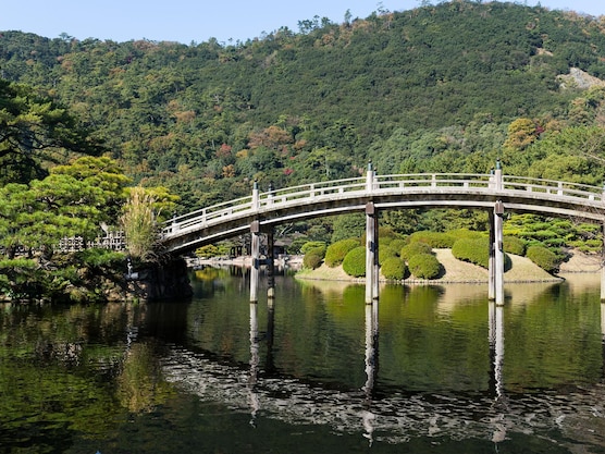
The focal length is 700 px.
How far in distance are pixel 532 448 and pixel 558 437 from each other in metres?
1.05

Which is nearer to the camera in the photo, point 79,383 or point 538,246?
point 79,383

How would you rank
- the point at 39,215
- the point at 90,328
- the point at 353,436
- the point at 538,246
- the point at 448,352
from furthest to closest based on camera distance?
the point at 538,246, the point at 39,215, the point at 90,328, the point at 448,352, the point at 353,436

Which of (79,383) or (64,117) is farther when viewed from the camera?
(64,117)

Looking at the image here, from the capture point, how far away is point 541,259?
62083 millimetres

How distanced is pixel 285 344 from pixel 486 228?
55830mm

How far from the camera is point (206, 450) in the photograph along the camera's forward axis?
49.3ft

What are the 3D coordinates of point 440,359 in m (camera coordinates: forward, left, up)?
(24.31, -4.79, -4.62)

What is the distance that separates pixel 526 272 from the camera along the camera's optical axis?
60241 mm

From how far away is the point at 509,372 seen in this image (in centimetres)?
2220

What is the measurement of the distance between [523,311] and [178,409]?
24529 millimetres

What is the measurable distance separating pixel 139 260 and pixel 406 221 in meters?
42.9

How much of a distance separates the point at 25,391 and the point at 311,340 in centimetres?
1236

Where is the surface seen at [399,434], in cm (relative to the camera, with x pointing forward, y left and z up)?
(1595, -222, -474)

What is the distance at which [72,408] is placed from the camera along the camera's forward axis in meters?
17.9

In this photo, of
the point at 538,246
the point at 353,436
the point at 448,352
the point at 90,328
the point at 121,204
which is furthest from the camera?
the point at 538,246

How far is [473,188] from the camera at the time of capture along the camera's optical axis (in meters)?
39.2

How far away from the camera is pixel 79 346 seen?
2647cm

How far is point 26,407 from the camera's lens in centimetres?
1790

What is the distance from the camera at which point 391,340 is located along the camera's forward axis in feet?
93.8

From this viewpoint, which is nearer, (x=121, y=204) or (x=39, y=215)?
(x=39, y=215)

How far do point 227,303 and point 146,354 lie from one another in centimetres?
1859

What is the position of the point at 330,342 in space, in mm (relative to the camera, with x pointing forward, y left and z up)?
(28266, -1120, -4650)
